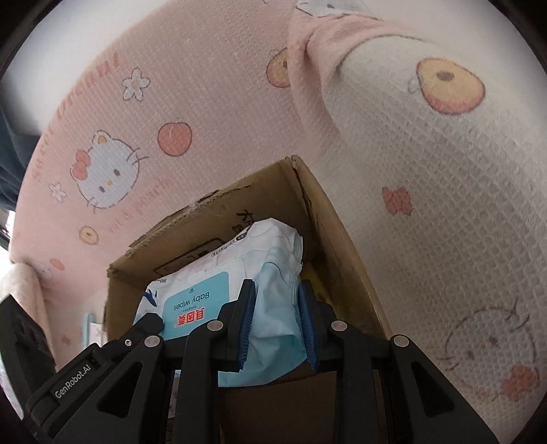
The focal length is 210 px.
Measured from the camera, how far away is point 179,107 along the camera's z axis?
0.271 m

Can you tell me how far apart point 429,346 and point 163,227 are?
314 mm

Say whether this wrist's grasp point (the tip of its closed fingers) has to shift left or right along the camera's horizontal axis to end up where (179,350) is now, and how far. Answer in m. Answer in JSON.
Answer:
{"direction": "left", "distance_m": 0.038}

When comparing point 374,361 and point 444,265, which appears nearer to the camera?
point 374,361

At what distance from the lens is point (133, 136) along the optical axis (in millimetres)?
279

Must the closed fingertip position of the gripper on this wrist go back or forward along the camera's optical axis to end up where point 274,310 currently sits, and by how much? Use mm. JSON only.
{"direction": "back", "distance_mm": 31}

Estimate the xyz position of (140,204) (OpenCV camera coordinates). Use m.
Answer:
(-0.276, -0.055, 0.368)

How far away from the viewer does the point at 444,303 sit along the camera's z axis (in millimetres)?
143

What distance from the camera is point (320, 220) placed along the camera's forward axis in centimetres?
13.6

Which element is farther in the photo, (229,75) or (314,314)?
(229,75)

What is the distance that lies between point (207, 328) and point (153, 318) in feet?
0.329

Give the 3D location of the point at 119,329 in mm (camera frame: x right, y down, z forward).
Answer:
(-171, 109, 166)

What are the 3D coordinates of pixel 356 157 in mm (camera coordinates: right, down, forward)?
(104, -94, 244)

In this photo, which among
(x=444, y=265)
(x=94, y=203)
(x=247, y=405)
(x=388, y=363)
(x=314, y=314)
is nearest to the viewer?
(x=388, y=363)

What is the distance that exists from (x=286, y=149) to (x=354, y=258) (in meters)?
0.286

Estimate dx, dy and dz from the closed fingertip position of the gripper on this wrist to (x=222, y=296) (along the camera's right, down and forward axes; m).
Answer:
(-0.037, 0.008, 0.005)

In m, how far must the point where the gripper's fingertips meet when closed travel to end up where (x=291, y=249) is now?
0.027

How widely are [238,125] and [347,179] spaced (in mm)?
195

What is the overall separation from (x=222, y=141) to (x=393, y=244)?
304 millimetres

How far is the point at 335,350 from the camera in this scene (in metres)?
0.067

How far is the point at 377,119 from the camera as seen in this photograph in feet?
0.520

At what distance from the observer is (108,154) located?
0.919 ft

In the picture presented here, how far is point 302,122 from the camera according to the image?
0.888ft

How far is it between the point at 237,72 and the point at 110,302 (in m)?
0.358

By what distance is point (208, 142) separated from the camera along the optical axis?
324mm

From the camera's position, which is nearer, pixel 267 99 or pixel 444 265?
pixel 444 265

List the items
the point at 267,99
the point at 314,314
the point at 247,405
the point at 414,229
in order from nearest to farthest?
the point at 314,314, the point at 414,229, the point at 247,405, the point at 267,99
